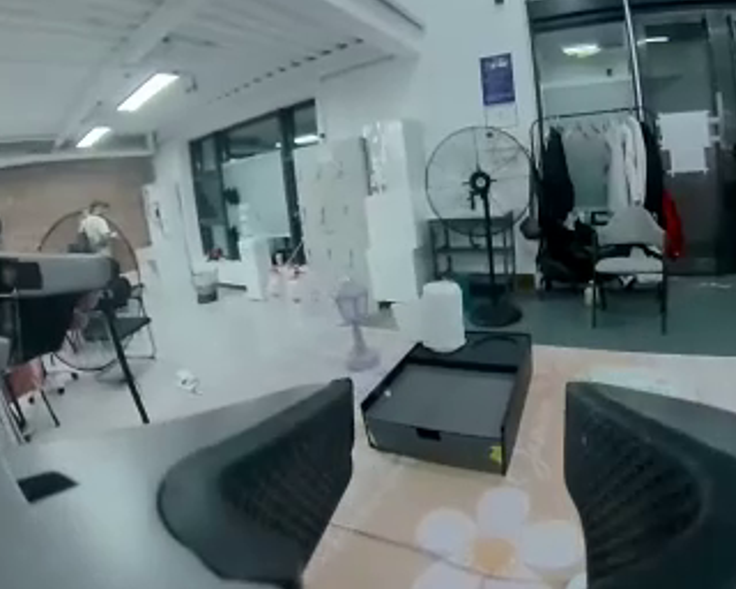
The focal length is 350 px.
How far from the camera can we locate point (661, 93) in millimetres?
1985

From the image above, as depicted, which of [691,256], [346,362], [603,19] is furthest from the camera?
[691,256]

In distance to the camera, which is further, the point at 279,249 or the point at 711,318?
the point at 279,249

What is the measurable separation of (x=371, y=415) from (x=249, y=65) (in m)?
4.276

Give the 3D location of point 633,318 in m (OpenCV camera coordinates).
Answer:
(1.885, 0.263, 2.084)

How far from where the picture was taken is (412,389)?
1.789 feet

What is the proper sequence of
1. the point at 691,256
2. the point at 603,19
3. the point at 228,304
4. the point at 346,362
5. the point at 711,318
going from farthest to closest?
the point at 228,304
the point at 691,256
the point at 603,19
the point at 711,318
the point at 346,362

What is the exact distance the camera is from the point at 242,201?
5.361 metres

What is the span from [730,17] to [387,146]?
3.484 m

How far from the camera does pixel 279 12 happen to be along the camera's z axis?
233.0 cm

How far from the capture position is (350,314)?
2.364 feet

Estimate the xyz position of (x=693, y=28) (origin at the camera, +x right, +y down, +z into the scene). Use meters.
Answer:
(2.756, -2.219, 1.571)

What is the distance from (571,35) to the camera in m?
2.234

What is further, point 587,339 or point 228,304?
point 228,304

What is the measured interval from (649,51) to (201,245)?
6979 millimetres

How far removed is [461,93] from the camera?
274.3 cm

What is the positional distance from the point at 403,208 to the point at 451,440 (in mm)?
2715

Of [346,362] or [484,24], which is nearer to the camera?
[346,362]

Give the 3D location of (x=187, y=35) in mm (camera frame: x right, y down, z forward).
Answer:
(-1752, -2164, 2511)

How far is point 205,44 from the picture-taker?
2.752 metres

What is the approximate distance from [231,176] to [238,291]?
1804mm

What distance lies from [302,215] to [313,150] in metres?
0.713

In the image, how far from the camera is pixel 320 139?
3.831m
